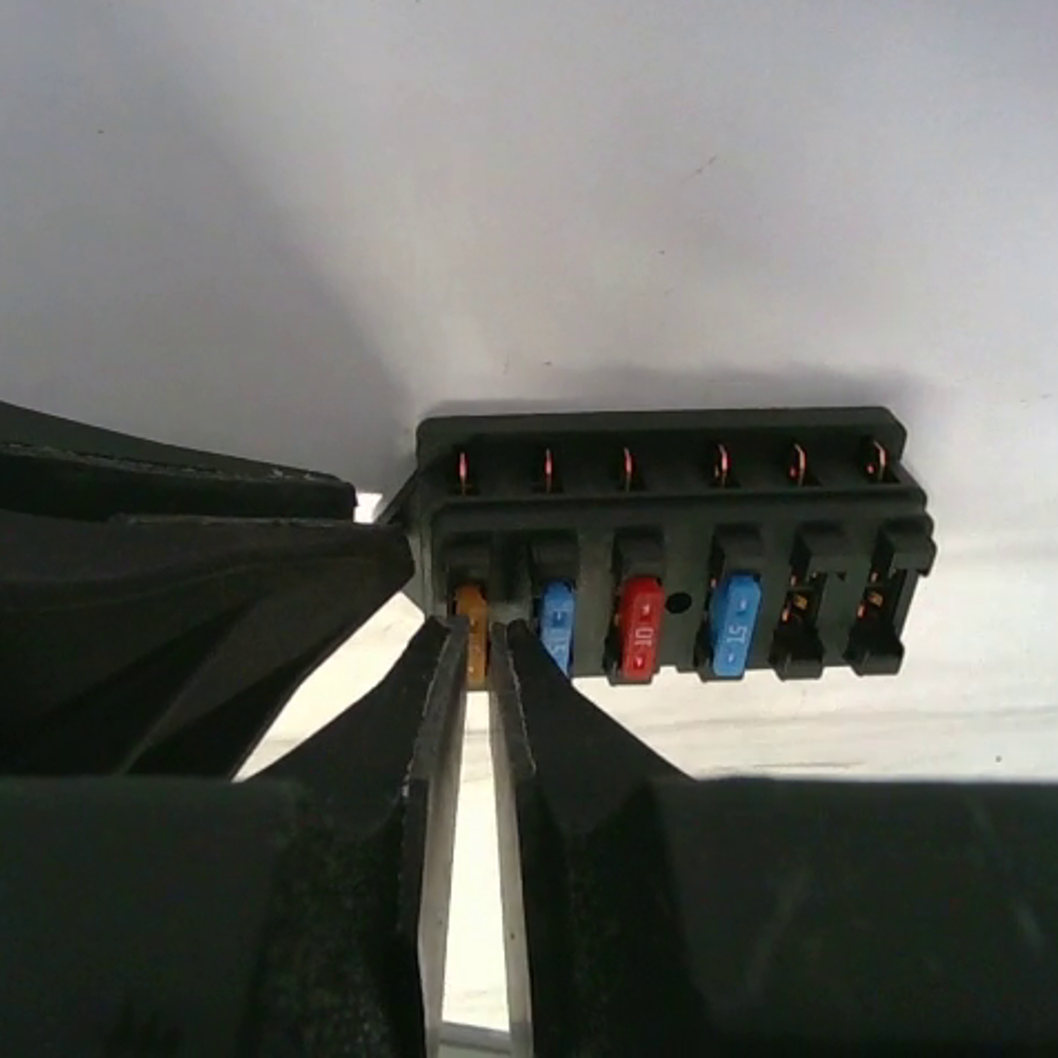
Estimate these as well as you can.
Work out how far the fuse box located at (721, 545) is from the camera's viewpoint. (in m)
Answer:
I'd estimate 0.149 m.
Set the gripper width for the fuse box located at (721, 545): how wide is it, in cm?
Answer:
It measures about 4.8 cm.
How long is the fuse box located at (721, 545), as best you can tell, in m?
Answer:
0.091 m, roughly.
